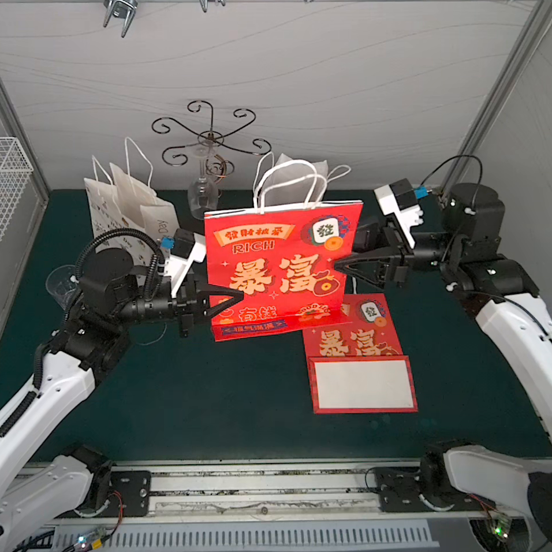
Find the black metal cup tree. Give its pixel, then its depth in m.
(211, 142), 0.889 m
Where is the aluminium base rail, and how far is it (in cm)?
(364, 492), 76.1 cm
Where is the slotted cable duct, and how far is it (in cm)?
(172, 537), 71.3 cm
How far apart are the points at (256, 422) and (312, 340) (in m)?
0.213
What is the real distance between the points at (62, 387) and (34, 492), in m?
0.165
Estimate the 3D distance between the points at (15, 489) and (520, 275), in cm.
69.5
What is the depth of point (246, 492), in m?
0.762
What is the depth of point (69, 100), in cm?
101.7
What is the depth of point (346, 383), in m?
0.872
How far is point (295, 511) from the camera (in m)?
0.739
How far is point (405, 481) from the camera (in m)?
0.759
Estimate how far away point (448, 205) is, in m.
0.579
